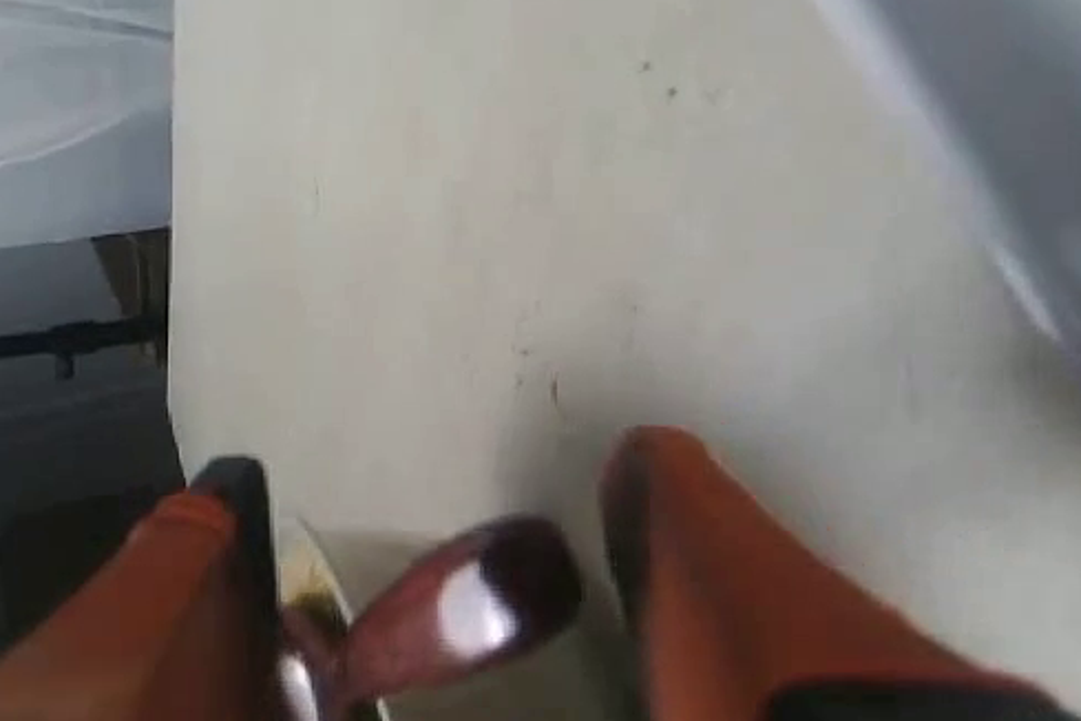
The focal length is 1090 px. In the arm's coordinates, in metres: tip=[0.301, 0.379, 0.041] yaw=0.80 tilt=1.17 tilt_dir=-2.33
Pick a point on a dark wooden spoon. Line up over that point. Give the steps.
Dark wooden spoon: at (485, 598)
Where the gripper would land: (469, 539)
Gap right in the image ≈ 0.006 m
Gap up in the image ≈ -0.003 m
Image right, in the arm's axes = (cos(yaw), sin(yaw)) = (cos(0.80), sin(0.80)) = (0.697, 0.717)
Image up, in the arm's axes = (-sin(yaw), cos(yaw)) = (-0.717, 0.697)
Move = gap right · image right + gap up · image up = 0.006 · (0.697, 0.717) + (-0.003) · (-0.717, 0.697) = (0.006, 0.002) m
Target = tip + move = (0.301, 0.379) + (0.006, 0.002) = (0.307, 0.381) m
Length of the move = √(0.006² + 0.002²) = 0.006 m
Already lined up (within 0.02 m)? 0.006 < 0.02, so yes
